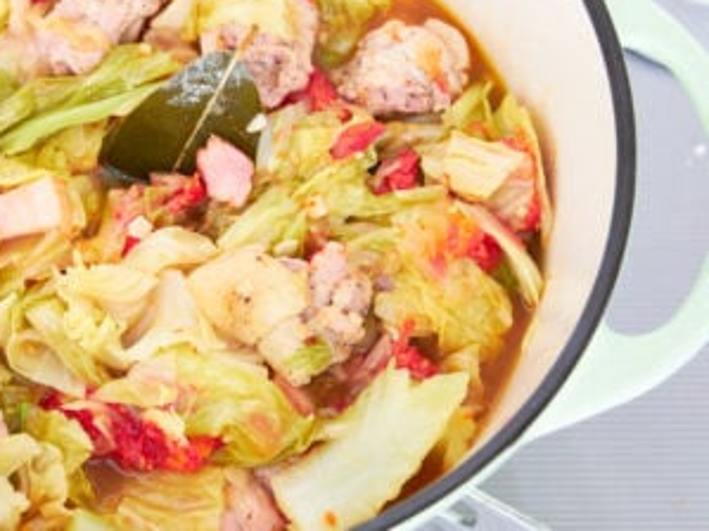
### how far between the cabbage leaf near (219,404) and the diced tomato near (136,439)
about 23 mm

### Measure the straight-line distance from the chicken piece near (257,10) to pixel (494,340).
about 111 mm

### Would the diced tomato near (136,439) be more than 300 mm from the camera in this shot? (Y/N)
Y

